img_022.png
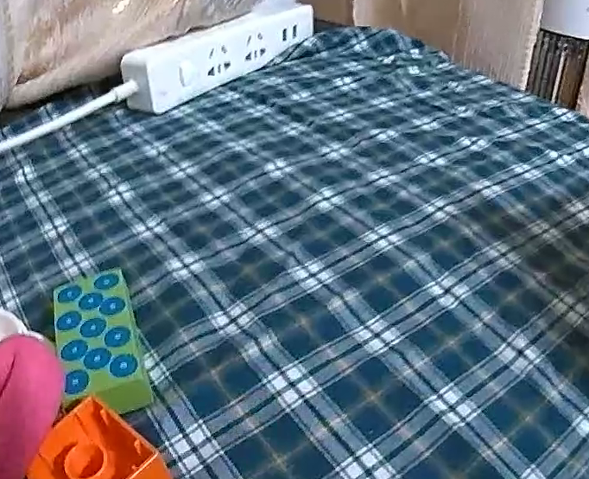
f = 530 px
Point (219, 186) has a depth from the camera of 28 cm.
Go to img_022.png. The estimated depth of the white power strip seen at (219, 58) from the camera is 39 cm.
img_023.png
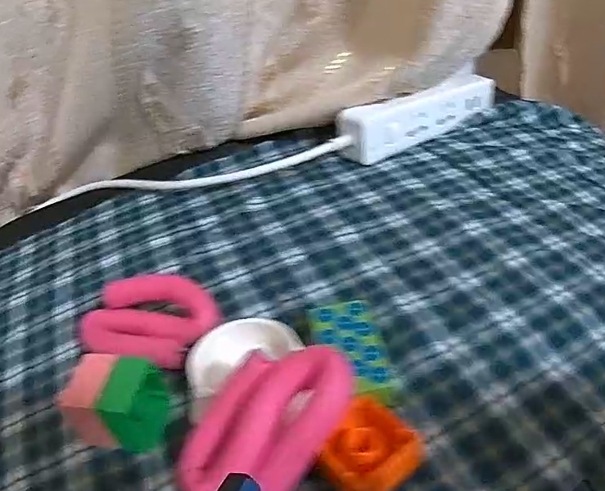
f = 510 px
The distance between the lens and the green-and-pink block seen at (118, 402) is 20 cm.
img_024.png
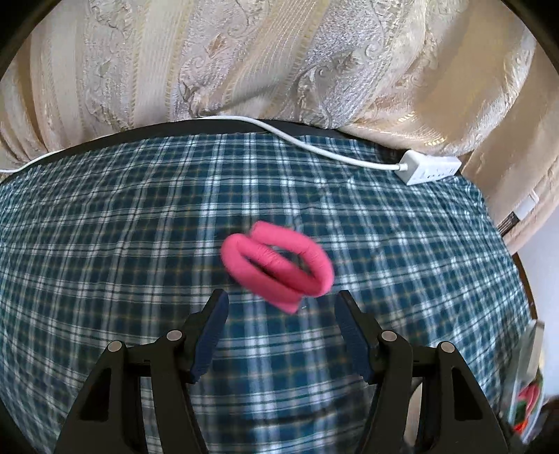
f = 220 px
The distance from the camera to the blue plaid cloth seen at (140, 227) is 16 cm.
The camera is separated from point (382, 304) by 16 cm.
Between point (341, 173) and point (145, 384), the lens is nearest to point (145, 384).
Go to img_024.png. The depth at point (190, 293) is 14 cm.
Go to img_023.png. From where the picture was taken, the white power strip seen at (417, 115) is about 43 cm away.
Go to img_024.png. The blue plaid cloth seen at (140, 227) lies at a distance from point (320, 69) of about 25 cm.
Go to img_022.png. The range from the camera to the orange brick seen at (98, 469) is 13 cm.
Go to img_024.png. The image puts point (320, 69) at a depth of 18 cm.
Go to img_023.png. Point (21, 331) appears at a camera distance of 30 cm.
